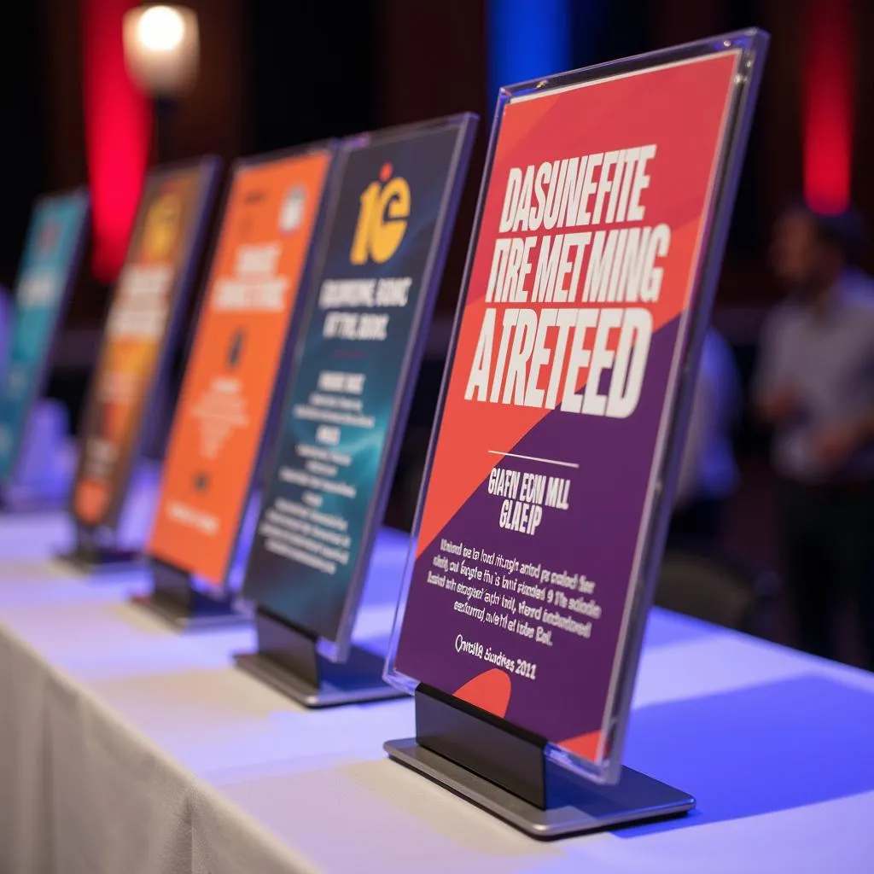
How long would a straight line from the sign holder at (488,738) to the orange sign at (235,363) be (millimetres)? 377 millimeters
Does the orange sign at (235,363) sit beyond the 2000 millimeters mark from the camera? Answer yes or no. no
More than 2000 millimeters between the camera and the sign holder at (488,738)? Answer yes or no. no
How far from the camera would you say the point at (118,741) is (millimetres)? 913 millimeters
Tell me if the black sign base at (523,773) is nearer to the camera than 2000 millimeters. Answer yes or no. yes
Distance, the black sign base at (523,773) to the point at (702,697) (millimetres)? 167 millimeters
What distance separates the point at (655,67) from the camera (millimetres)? 802 millimeters
